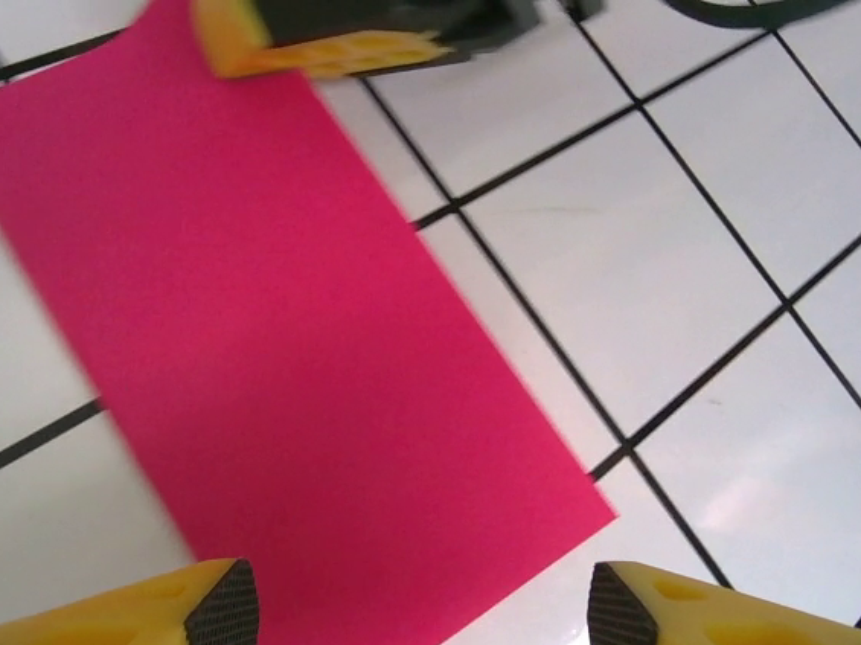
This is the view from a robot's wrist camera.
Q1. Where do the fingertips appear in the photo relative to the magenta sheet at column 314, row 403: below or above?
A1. below

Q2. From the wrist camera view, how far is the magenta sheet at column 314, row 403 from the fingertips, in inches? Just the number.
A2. 3.6

